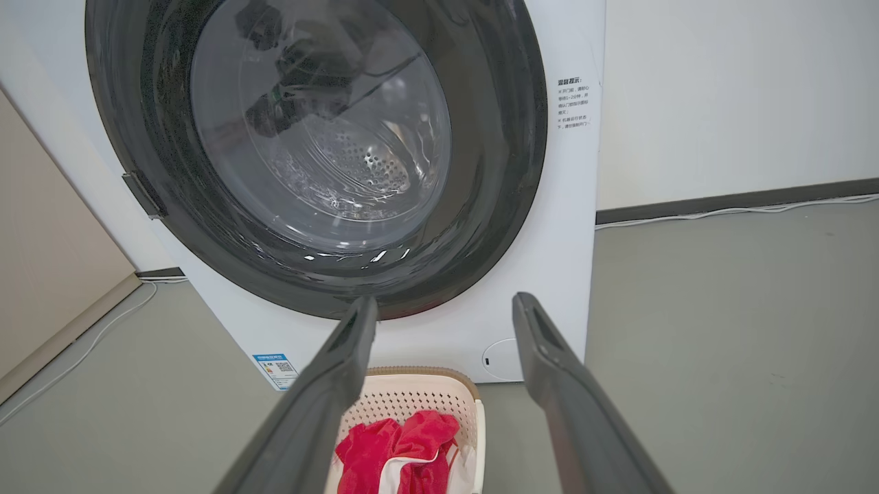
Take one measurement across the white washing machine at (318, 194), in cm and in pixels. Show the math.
Physical size ~ 54.7 cm
Opposite edges: (134, 194), (595, 194)
Size in pixels = 595 - 134 = 461 px
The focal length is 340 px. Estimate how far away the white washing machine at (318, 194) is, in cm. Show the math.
Distance from the camera = focal length * physical size / size in pixels = 340 * 54.7 / 461 = 40.3 cm
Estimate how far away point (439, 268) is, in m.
0.436
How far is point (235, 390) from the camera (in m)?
0.728
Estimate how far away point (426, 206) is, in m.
0.414
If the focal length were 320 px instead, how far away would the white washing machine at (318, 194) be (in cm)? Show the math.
Distance from the camera = focal length * physical size / size in pixels = 320 * 54.7 / 461 = 38.0 cm
